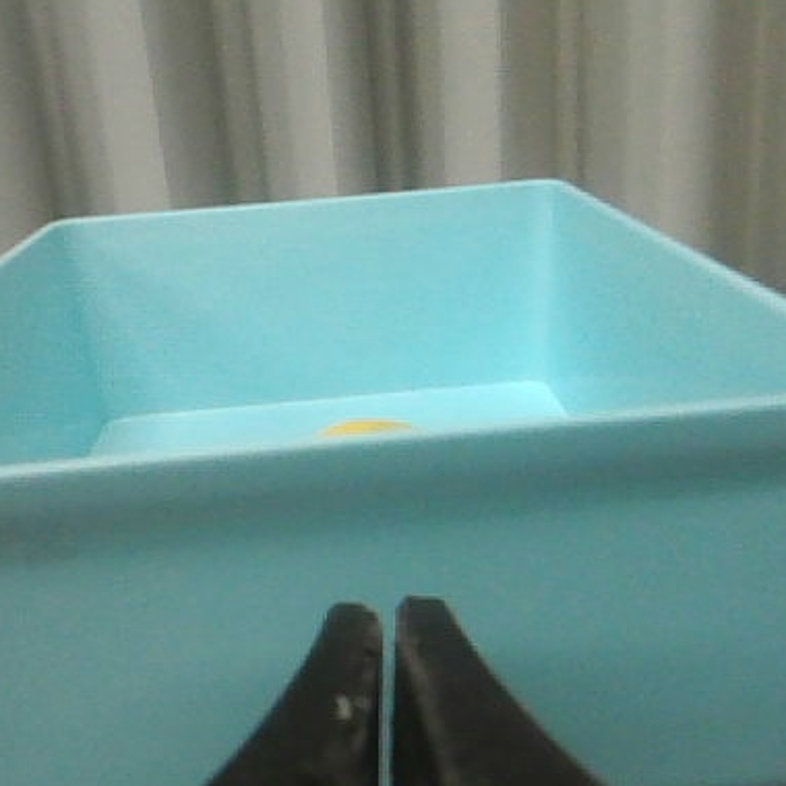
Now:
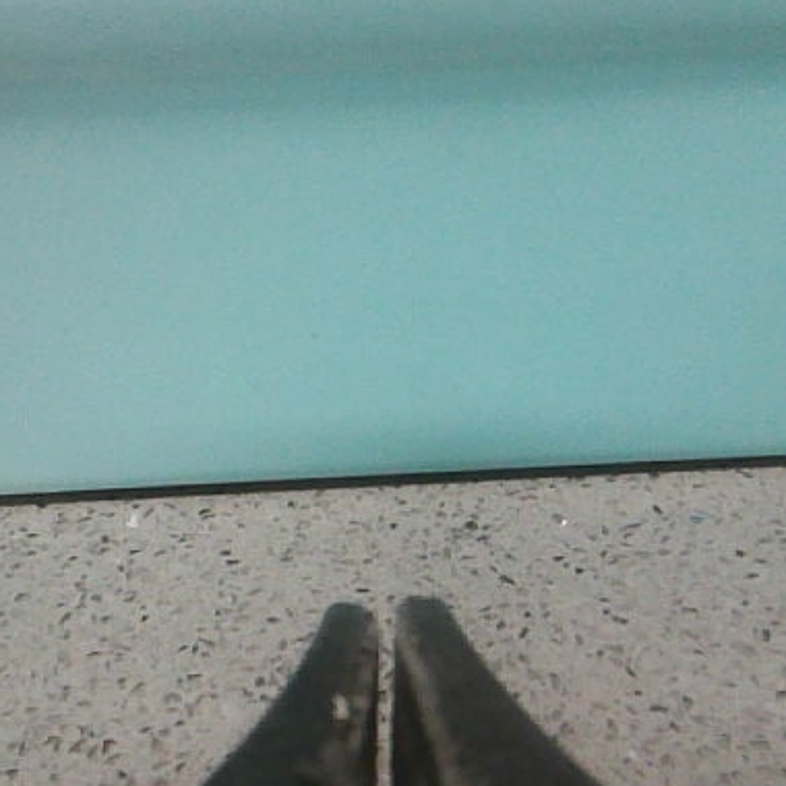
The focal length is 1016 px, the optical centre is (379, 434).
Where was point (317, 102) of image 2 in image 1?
[314, 531]
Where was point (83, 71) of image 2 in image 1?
[122, 522]
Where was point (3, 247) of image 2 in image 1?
[49, 658]
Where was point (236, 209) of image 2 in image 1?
[249, 615]
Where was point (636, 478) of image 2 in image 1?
out of view
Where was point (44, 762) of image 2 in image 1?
out of view
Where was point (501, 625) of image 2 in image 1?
out of view
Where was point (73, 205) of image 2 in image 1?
[110, 622]
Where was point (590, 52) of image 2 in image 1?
[536, 483]
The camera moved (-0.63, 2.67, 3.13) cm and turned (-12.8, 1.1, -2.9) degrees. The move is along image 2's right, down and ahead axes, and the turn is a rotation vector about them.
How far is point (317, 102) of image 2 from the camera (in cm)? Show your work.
Same point in image 1: (314, 531)
Lens distortion: small
Without the rotation = (314, 531) rotated by (12.8, -1.1, 2.9) degrees = (295, 299)
Shift in y = 299 - 102 = 197 px
Pixels from centre = 299 - 434 = -135 px
Depth = (focal length * move down - pixels from centre * move ahead) / shift = (1016 * 2.67 - (-135) * 3.13) / 197 = (2712.72 - (-422.55)) / 197 = 3135.27 / 197 = 15.9 cm
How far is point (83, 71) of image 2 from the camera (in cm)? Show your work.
Same point in image 1: (122, 522)
Lens distortion: small
Without the rotation = (122, 522) rotated by (12.8, -1.1, 2.9) degrees = (101, 280)
Shift in y = 280 - 71 = 209 px
Pixels from centre = 280 - 434 = -154 px
Depth = (focal length * move down - pixels from centre * move ahead) / shift = (1016 * 2.67 - (-154) * 3.13) / 209 = (2712.72 - (-482.02)) / 209 = 3194.74 / 209 = 15.3 cm
